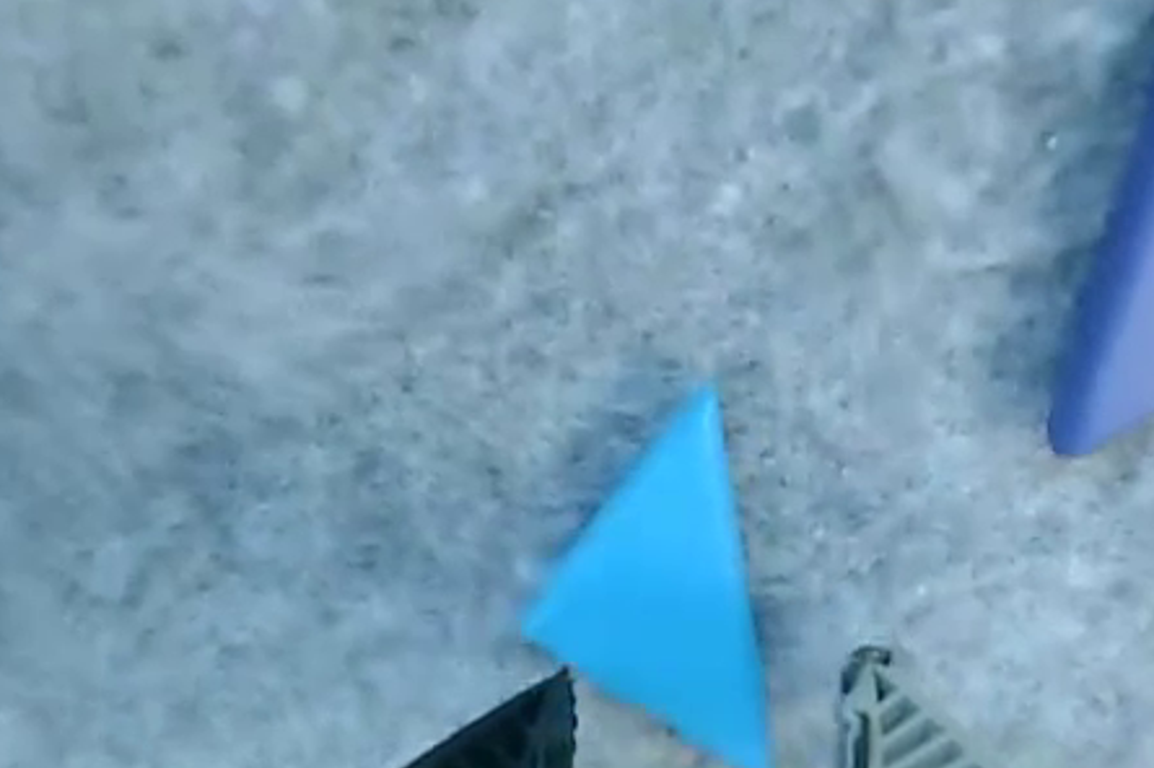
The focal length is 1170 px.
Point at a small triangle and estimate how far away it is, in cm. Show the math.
Location: (654, 595)
Edge pixels: (522, 615), (748, 582)
Apparent size = √((748 − 522)² + (615 − 582)²) = 228 px
Actual size ≈ 2.5 cm
Depth = focal length × actual size / apparent size = 1170 × 2.5 / 228 = 12.8 cm
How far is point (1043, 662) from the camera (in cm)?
13.4
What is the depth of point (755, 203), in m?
0.113
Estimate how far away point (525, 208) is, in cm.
11.3
